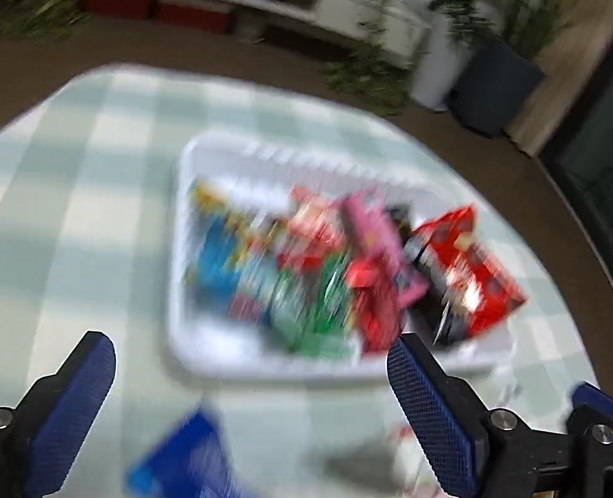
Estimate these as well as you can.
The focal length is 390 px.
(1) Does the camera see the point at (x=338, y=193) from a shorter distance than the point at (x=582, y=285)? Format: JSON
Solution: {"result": true}
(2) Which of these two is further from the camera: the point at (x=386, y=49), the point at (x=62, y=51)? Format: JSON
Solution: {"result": "point at (x=386, y=49)"}
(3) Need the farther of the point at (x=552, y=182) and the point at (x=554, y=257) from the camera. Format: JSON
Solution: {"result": "point at (x=552, y=182)"}
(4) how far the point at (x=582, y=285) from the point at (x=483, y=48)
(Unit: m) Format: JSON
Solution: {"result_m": 1.40}
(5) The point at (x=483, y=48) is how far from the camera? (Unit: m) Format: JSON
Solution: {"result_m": 1.89}
